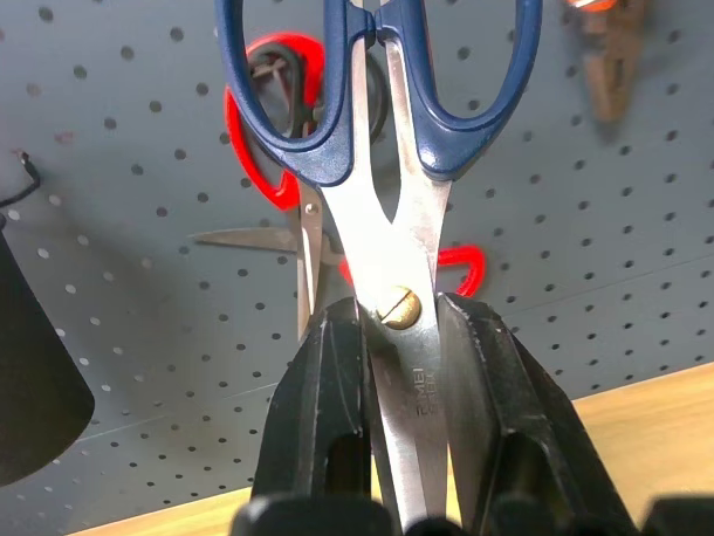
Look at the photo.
The steel blades at (x=420, y=233) lie at roughly 10 cm from the camera.
As far as I can tell, the spot at (x=616, y=400) is 32 cm from the camera.
Seen from the camera, the spot at (x=510, y=254) lies at a depth of 27 cm.
Measured from the camera, the spot at (x=481, y=291) is 28 cm away.
The camera's distance to the spot at (x=185, y=451) comes out to 35 cm.
The estimated depth of the spot at (x=453, y=399) from the camera is 9 cm.
The steel blades at (x=420, y=233) lie at a distance from the spot at (x=64, y=162) of about 22 cm.
Out of the spot at (x=396, y=16) and the spot at (x=64, y=162), the one further from the camera is the spot at (x=64, y=162).
